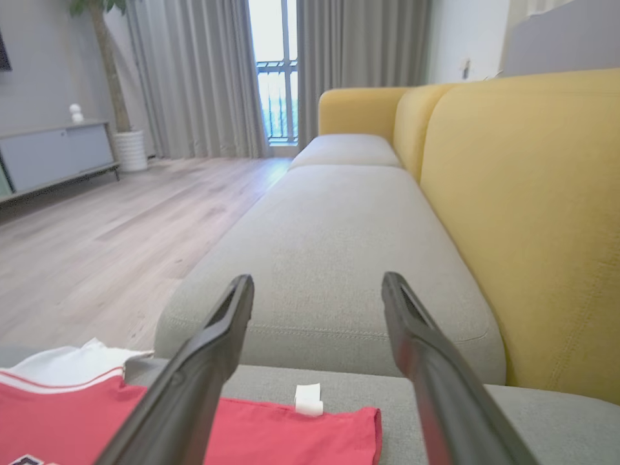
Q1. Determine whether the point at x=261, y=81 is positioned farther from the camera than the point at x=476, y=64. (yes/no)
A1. Yes.

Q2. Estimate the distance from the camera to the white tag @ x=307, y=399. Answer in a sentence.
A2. The white tag @ x=307, y=399 sits about 0.30 m away.

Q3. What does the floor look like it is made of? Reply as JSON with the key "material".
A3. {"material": "wood"}

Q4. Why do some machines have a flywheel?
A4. A flywheel stores spinning energy and helps keep the machine's speed steady.

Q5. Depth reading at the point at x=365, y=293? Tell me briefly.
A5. 0.50 m from the camera.

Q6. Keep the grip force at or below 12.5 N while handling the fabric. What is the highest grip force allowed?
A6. 12.5 N

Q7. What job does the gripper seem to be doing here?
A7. It seems to be getting ready to handle or fold the red garment on the sofa.

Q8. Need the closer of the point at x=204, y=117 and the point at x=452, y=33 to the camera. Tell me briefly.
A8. Looks like the point at x=452, y=33.

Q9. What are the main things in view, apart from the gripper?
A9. sofa, curtains, window, plant pot, low cabinet, red cloth

